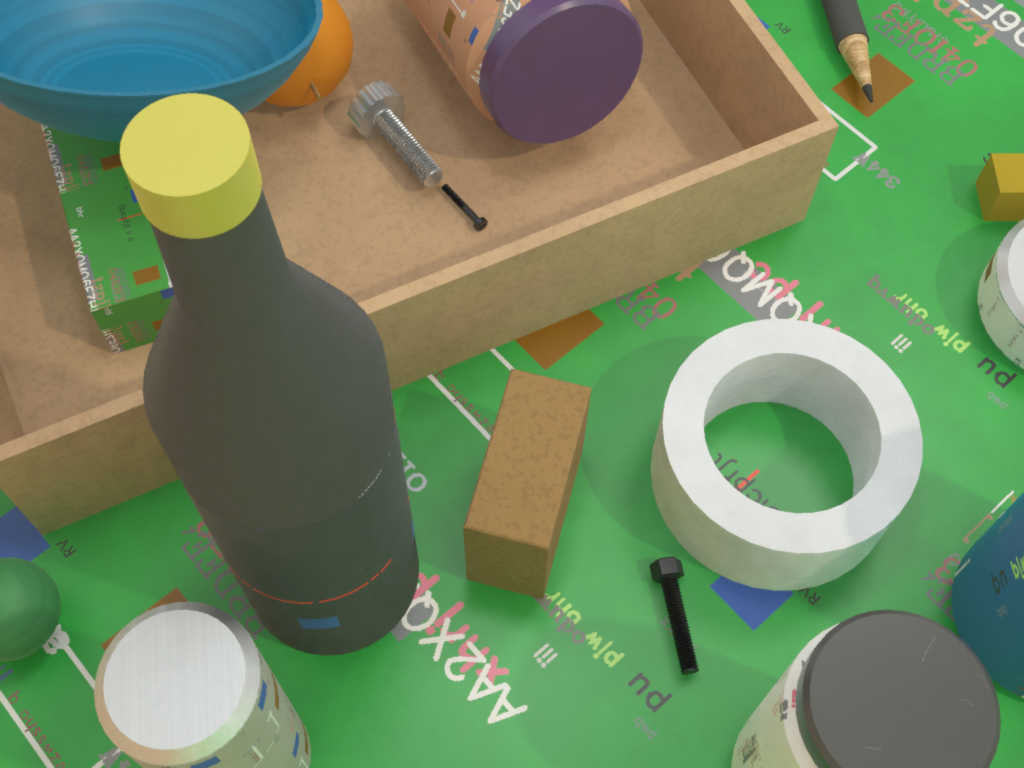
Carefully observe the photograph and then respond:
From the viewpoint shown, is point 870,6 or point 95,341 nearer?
point 95,341

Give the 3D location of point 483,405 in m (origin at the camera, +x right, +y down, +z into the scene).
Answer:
(-0.013, 0.010, 0.601)

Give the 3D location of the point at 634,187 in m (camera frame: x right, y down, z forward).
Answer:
(0.063, -0.102, 0.657)

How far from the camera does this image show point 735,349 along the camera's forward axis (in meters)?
0.562

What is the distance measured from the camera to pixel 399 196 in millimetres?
653

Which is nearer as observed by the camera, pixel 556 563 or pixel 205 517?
pixel 205 517

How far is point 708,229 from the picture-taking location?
613 mm

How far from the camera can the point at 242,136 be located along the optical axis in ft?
0.973

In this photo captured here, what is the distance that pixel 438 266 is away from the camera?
2.078 feet

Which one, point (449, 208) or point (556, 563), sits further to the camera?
point (449, 208)

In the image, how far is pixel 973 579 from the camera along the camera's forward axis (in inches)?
20.75

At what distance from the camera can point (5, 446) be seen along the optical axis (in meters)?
0.507

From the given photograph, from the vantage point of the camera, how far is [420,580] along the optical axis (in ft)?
1.841

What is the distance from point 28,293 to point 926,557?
444 millimetres

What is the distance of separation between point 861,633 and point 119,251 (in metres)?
0.370

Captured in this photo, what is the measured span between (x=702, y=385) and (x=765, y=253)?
120 millimetres

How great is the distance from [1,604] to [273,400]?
221mm
